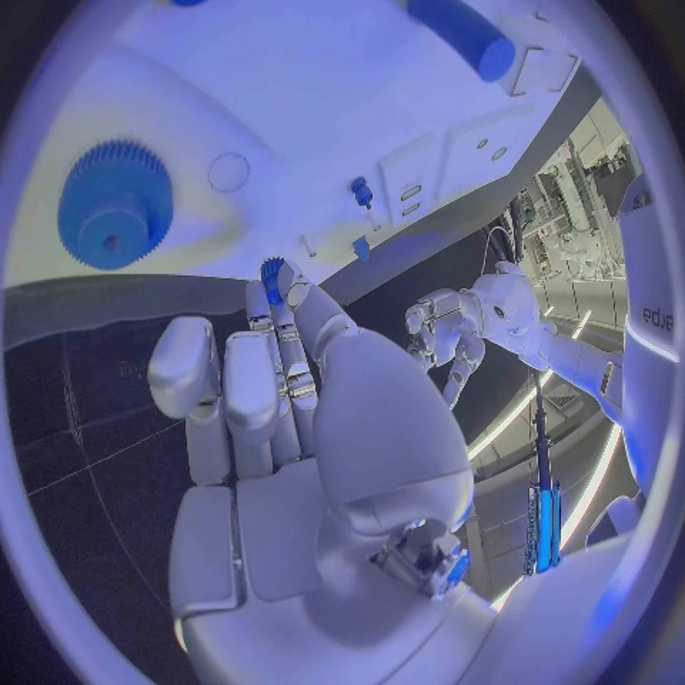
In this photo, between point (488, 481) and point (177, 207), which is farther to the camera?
point (488, 481)

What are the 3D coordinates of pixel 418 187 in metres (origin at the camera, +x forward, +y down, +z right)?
(0.164, -0.128, 0.086)

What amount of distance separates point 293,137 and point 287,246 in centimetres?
10.8

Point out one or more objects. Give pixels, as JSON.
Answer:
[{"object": "small blue gear", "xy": [273, 270]}]

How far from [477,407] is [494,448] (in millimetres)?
2310

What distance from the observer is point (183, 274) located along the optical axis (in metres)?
0.129

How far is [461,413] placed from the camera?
3.581 ft

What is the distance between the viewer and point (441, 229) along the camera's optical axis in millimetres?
356

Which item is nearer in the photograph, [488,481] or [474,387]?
[474,387]

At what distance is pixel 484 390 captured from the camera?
1.068 metres

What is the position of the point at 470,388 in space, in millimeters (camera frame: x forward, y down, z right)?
(1065, 246, 876)

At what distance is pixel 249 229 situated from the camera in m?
0.131

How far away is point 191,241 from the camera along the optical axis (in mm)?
106

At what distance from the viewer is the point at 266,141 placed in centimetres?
7.4

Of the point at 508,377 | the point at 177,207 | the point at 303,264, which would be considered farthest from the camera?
the point at 508,377

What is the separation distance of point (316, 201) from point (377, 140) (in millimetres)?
62

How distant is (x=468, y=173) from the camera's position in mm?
164

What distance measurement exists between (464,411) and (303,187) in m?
1.392
